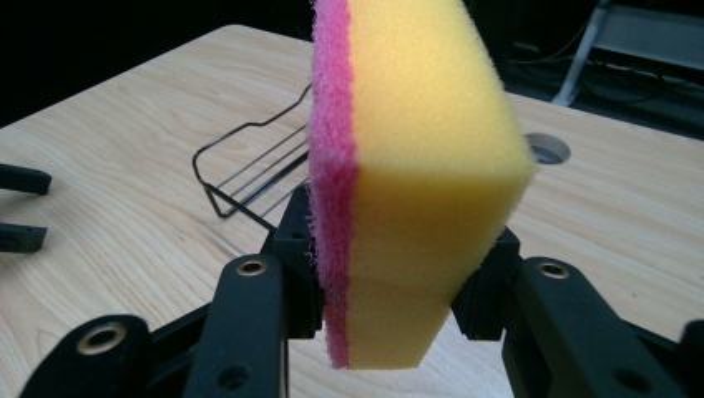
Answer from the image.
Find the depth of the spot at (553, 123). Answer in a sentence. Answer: As far as I can tell, the spot at (553, 123) is 377mm from the camera.
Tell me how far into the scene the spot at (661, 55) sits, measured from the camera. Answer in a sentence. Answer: The camera sees the spot at (661, 55) at a depth of 1237mm.
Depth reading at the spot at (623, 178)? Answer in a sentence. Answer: Along the camera's viewing axis, the spot at (623, 178) is 317mm out.
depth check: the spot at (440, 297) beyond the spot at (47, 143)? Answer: No
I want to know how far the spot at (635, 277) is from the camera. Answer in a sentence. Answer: The spot at (635, 277) sits 250mm from the camera.
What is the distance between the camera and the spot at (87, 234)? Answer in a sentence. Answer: From the viewpoint of this photo, the spot at (87, 234) is 310mm away.
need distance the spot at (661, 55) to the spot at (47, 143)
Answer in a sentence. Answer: The distance separating the spot at (661, 55) and the spot at (47, 143) is roughly 1697mm.
